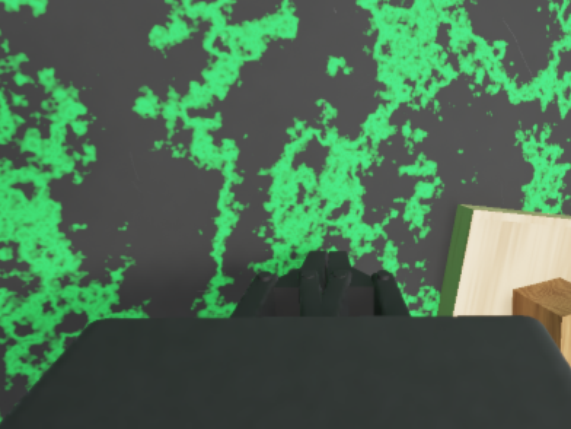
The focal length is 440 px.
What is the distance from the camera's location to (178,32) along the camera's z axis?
16.0 cm

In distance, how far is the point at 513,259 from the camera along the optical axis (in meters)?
0.215

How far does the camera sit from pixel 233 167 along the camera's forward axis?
17.6 centimetres

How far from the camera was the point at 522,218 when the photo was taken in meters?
0.199

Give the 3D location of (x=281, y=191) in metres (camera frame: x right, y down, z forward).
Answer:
(-0.001, -0.010, 0.182)

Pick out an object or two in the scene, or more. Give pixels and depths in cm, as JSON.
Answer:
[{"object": "block", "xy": [570, 320], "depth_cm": 19.0}]

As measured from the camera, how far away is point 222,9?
0.161 meters

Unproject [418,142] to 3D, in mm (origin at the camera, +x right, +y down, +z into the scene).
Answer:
(60, -33, 191)

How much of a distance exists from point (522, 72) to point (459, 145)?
0.159 feet

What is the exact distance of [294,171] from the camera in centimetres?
18.1

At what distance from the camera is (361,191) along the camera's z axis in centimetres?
19.0

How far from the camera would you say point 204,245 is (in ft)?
0.593
